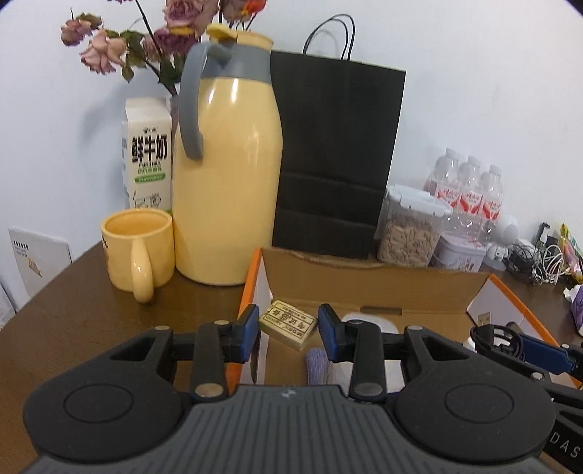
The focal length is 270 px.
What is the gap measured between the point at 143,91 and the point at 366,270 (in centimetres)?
57.1

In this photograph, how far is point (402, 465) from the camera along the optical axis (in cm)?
3.4

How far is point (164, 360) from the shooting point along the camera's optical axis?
75 mm

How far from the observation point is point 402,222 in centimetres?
42.4

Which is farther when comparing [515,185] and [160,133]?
[515,185]

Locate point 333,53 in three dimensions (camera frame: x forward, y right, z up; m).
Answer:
(0.425, 0.083, 0.365)

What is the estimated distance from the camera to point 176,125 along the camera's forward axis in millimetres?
367

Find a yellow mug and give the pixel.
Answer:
[137,248]

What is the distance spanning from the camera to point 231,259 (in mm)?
324

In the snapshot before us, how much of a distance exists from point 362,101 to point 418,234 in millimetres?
234

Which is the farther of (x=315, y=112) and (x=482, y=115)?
(x=482, y=115)

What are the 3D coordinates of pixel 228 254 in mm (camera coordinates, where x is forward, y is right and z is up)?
(321, -73, -12)

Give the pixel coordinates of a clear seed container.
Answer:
(408, 230)

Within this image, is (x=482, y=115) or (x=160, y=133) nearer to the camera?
(x=160, y=133)

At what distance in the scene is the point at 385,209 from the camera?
1.498 ft

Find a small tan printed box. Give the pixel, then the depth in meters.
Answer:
[288, 323], 0.146 meters

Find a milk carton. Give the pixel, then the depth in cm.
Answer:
(148,153), 35.4 cm

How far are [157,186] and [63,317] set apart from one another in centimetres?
24.7

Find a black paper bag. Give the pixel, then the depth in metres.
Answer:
[335,157], 0.407 metres

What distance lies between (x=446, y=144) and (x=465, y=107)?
0.329 feet

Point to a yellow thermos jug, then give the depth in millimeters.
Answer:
(226, 175), 283 millimeters

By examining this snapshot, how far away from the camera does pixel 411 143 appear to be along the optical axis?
48.9cm

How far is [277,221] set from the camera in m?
0.453
